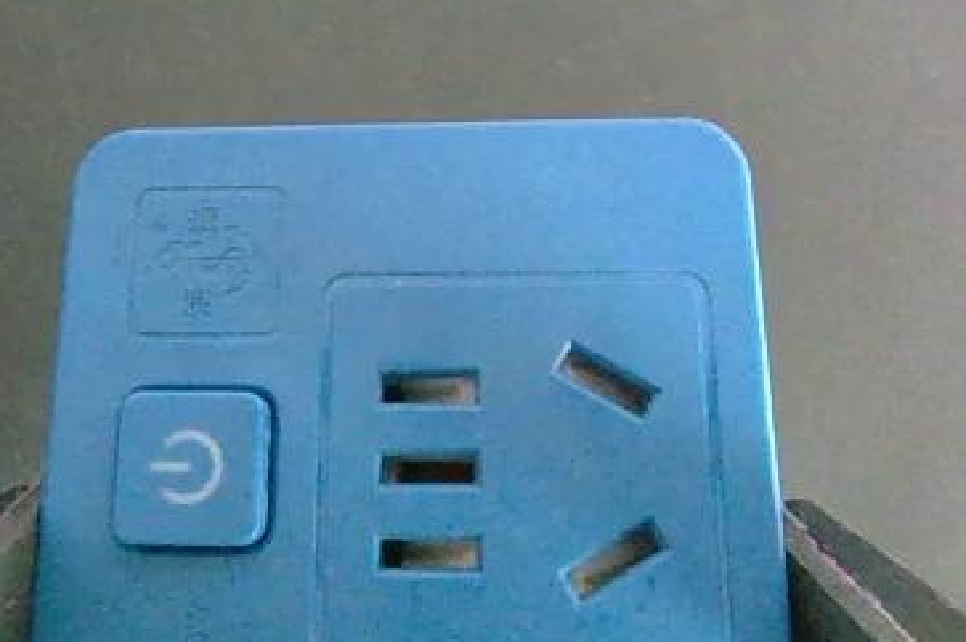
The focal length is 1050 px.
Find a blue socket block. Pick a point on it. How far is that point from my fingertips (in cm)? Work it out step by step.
Where the fingertips would meet: pixel (409, 551), depth ≈ 9.6 cm
Blue socket block: pixel (410, 508), depth ≈ 8.1 cm
Forward = object depth - fingertip depth = 8.1 - 9.6 = -1.5 cm
Right of the fingertips ≈ 0.0 cm
Down from the fingertips ≈ -0.8 cm
Distance = √(forward² + right² + down²) = √((-1.5)² + 0.0² + (-0.8)²) = 1.7 cm
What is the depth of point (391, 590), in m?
0.080
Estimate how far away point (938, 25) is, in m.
0.483
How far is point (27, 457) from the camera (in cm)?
15.4
